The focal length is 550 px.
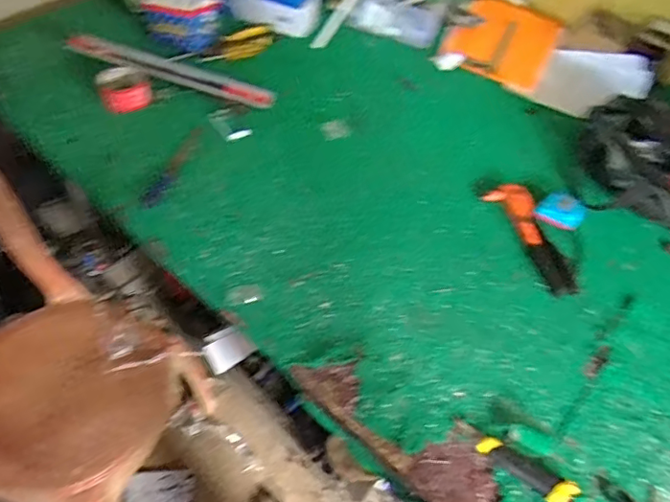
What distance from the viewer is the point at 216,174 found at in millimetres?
1025

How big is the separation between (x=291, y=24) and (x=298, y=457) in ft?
3.39

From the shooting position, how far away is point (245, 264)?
901mm

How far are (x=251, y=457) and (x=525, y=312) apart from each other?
0.80m

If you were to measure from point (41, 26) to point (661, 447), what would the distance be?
136.8 centimetres

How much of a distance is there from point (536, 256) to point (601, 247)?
0.447 ft

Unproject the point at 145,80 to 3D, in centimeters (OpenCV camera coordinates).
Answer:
(-38.7, -34.6, 112.3)

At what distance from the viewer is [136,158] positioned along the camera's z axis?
1.07 meters

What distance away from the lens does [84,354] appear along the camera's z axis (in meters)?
1.01

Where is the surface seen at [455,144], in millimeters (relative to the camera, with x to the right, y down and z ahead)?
(254, -225, 1155)

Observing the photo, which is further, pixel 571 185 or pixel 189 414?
pixel 189 414

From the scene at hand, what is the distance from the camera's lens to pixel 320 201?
1.03m

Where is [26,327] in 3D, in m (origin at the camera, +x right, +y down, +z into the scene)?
(-0.587, 0.145, 1.036)

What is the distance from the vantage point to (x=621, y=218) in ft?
3.46

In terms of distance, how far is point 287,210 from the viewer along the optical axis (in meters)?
1.00

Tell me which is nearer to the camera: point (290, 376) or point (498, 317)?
point (290, 376)

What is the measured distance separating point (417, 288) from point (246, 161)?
421 mm

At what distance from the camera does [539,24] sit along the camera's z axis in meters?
1.35

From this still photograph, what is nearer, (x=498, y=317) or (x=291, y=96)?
(x=498, y=317)

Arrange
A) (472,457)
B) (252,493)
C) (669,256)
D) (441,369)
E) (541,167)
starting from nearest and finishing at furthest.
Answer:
(472,457) → (441,369) → (669,256) → (541,167) → (252,493)

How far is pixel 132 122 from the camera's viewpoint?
110.7 cm

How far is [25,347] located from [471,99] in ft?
3.44

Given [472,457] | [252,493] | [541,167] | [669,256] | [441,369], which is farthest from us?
[252,493]
